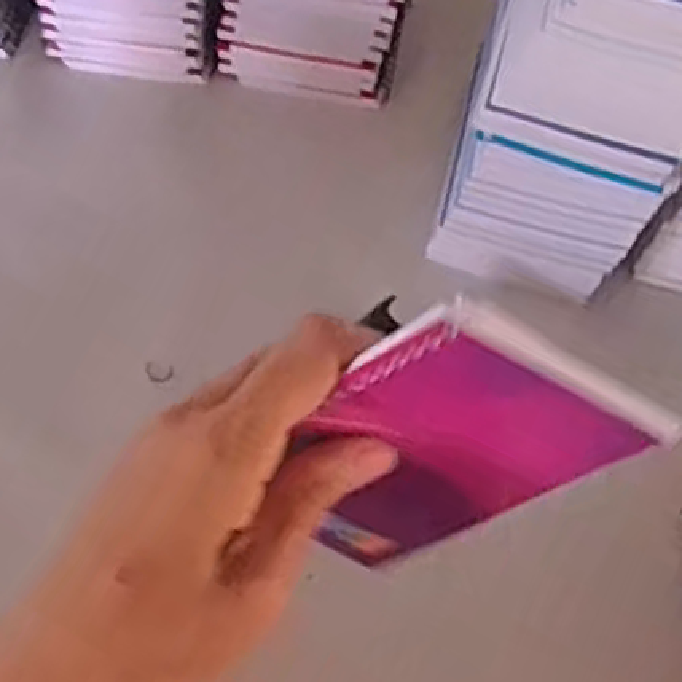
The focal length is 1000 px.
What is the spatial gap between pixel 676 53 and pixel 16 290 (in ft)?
1.023

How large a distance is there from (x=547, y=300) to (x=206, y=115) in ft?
0.681

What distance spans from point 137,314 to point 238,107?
5.35 inches

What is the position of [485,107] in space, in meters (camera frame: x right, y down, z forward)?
(0.061, -0.099, 0.424)

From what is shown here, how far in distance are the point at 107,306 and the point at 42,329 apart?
1.37 inches

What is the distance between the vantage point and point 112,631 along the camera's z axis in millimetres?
260

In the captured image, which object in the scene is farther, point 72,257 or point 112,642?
point 72,257

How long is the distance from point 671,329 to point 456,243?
0.382ft

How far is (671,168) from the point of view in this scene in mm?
425

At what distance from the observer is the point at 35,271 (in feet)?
1.597

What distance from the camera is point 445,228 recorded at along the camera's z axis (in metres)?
0.486

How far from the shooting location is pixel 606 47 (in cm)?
38.8

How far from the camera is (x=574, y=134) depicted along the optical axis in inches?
16.78

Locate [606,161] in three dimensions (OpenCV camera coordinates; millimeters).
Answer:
(111, -76, 432)

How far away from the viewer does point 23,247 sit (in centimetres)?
49.0

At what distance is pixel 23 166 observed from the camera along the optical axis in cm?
51.2

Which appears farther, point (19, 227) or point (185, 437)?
point (19, 227)

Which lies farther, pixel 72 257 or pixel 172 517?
pixel 72 257

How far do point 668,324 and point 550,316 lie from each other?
5.9 centimetres

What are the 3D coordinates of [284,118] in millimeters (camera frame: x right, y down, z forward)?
(-31, -124, 552)

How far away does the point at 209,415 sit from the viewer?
276 millimetres
